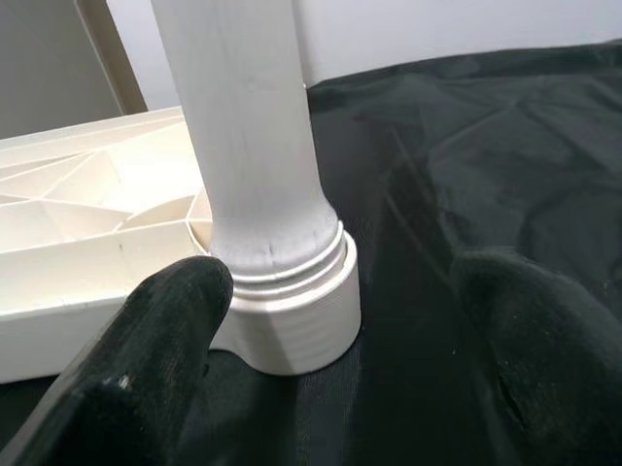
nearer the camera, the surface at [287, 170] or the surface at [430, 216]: The surface at [287, 170].
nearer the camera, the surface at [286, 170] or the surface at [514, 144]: The surface at [286, 170].
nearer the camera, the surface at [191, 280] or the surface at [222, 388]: The surface at [191, 280].
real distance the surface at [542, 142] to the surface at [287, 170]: 10.5 inches.
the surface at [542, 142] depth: 11.8 inches.
